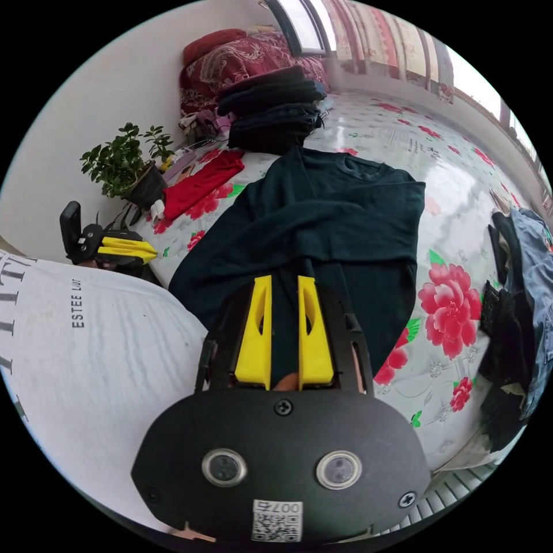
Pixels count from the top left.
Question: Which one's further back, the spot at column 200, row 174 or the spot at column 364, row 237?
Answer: spot at column 200, row 174

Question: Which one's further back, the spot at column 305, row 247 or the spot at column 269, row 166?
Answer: spot at column 269, row 166

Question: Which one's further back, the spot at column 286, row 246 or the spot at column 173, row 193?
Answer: spot at column 173, row 193

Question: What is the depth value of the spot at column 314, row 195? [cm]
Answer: 45.5

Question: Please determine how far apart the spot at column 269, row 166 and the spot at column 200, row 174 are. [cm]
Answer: 37.4

